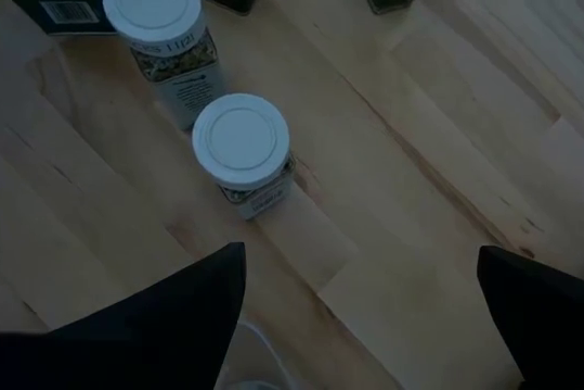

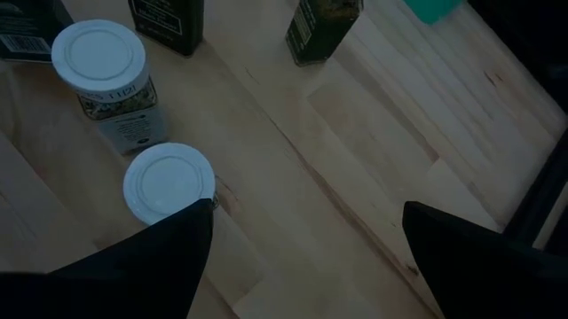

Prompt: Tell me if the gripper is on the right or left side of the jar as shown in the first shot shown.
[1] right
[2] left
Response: [1]

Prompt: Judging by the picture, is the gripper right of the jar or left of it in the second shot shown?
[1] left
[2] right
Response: [2]

